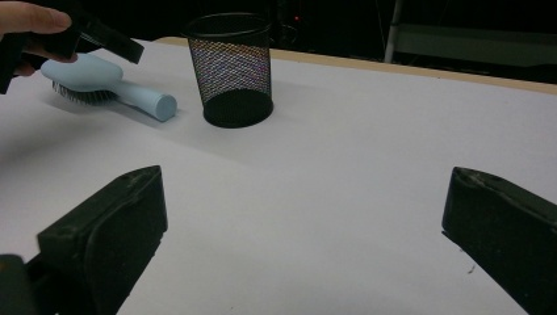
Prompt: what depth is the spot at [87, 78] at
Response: I'd estimate 13.9 inches.

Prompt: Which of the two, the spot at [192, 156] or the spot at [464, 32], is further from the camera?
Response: The spot at [464, 32] is more distant.

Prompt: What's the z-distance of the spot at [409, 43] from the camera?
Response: 59.1 inches.

